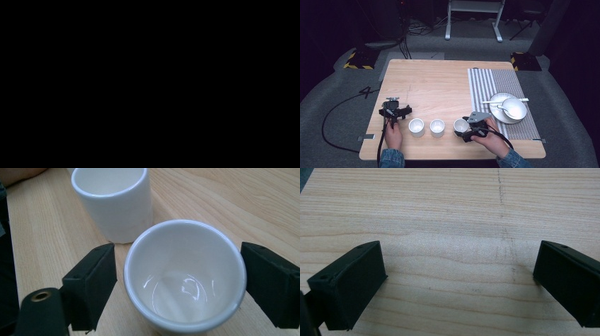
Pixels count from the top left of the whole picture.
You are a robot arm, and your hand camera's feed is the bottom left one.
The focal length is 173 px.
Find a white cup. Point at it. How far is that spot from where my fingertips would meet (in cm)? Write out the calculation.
Where the fingertips would meet: at (176, 250), depth ~ 11.2 cm
White cup: at (185, 277), depth ~ 13.8 cm
Forward = object depth - fingertip depth = 13.8 - 11.2 = 2.6 cm
Right of the fingertips ~ 0.9 cm
Down from the fingertips ~ 2.2 cm
Total distance = sqrt(forward**2 + right**2 + down**2) = sqrt(2.6**2 + 0.9**2 + 2.2**2) = 3.5 cm
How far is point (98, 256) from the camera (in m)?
0.082
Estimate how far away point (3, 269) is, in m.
0.248
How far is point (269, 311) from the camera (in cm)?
7.4
